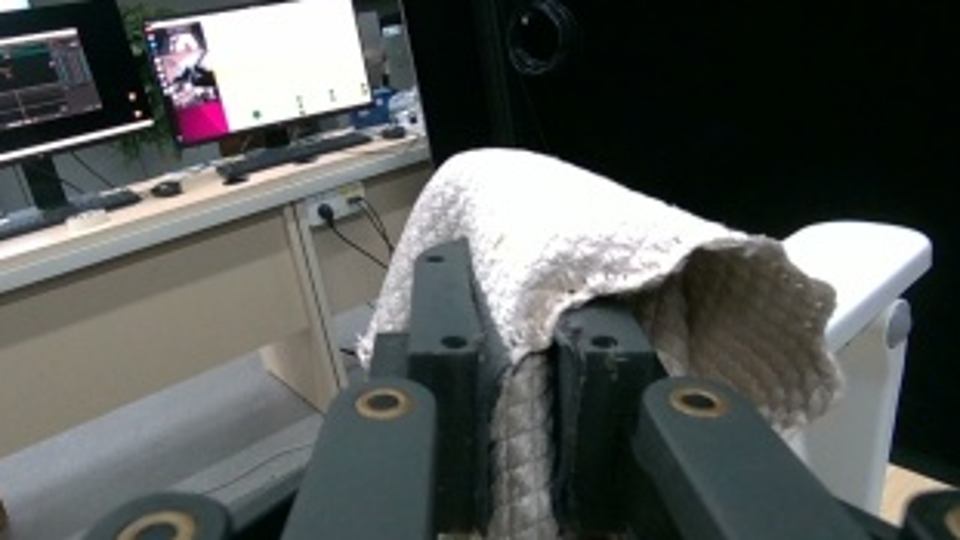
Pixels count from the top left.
Width of the monitor @ column 257, row 66 greater than 70 cm? Return a boolean.
Answer: false
How far off is the quilted cream cloth from whoever took this picture? Reply in plain English.
Answer: It's 9.4 cm away.
How long is it, the monitor @ column 257, row 66? Reply in plain English.
Answer: About 59.1 cm, I think.
Quick one: depth of the monitor @ column 257, row 66? Reply in plain English.
Answer: Depth: 196.0 cm.
Can you estimate how far the quilted cream cloth @ column 575, row 242 is from the monitor @ column 257, row 66? Reply in plain English.
Answer: ~202.7 cm
